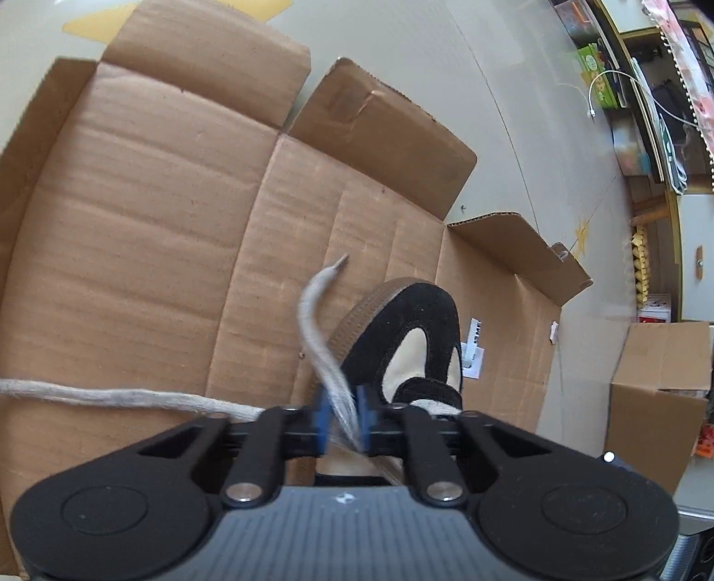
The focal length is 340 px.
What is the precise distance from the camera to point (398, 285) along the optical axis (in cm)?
20.3

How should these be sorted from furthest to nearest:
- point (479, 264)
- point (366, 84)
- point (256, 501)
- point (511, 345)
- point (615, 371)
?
point (615, 371) > point (511, 345) > point (479, 264) > point (366, 84) > point (256, 501)

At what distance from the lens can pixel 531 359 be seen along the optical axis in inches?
14.80

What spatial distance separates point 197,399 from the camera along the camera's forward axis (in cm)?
15.6

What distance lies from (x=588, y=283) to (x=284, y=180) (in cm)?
40.7

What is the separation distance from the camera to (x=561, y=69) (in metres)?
0.59

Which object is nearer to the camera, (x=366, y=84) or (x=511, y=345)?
(x=366, y=84)

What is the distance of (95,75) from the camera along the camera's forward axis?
0.12m

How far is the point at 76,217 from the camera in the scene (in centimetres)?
12.3

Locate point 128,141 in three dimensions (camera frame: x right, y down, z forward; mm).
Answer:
(-117, -80, 136)

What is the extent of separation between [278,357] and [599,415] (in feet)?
2.90

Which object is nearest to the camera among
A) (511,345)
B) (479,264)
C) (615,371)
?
(479,264)

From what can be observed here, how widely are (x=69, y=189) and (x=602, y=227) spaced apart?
886 mm

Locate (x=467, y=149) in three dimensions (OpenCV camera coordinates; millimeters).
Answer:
(88, -112, 245)

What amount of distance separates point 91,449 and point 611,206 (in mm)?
1098

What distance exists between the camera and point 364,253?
8.91 inches

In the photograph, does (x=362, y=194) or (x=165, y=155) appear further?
(x=362, y=194)

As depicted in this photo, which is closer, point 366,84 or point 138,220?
point 138,220

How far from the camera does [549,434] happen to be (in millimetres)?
454

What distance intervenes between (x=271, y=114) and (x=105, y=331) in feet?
0.50

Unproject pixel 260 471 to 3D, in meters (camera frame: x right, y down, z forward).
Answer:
(-0.020, 0.037, 0.062)

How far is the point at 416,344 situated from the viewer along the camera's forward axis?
0.19 m

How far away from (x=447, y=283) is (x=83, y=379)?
264mm
